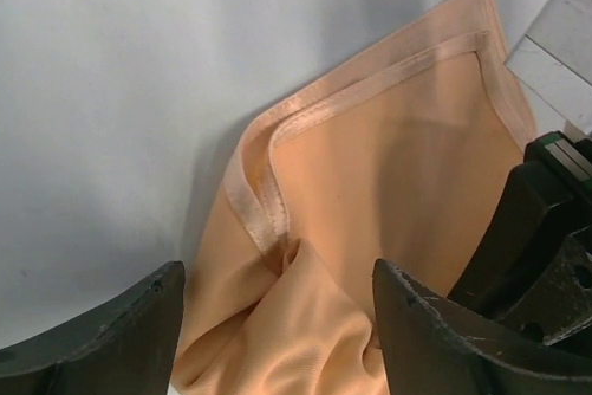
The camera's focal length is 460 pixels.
> How much left-right adjustment before the fingers are lined up with the cloth at 266,154?
Around 0.3 cm left.
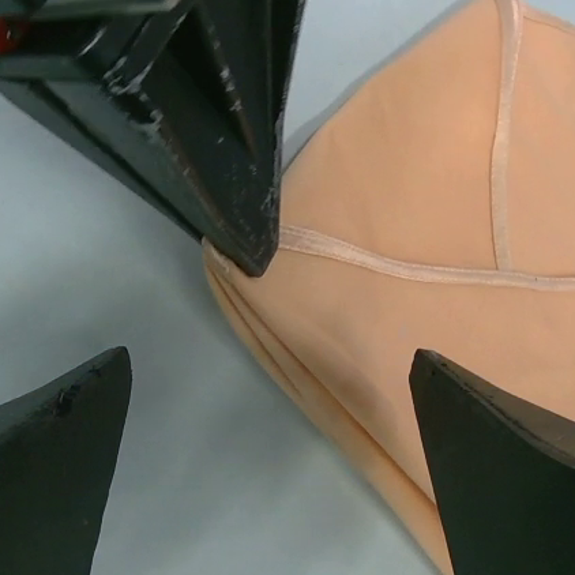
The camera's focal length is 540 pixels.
> How much left-right adjustment before the fingers are lined up with the napkin at 485,327?
Around 9.7 cm right.
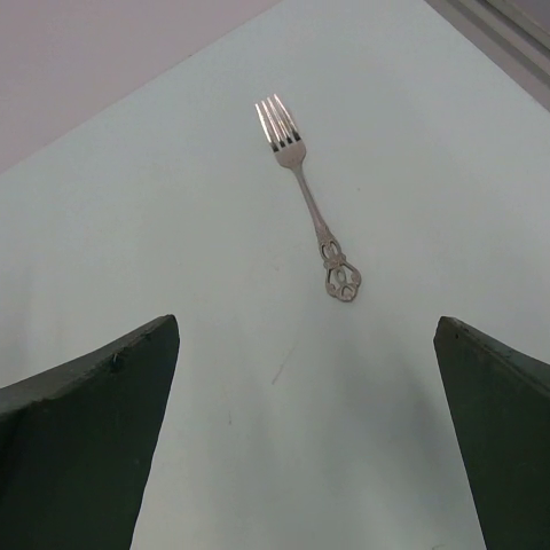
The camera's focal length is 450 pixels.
> How much left-right adjustment before the fingers are lined up with the fork at 309,206?
Around 0.2 cm right.
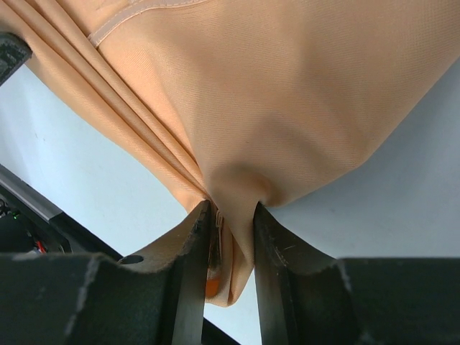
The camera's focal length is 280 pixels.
> How much left-right adjustment before the fingers are lined up with the napkin at 287,93?
Around 2.2 cm right.
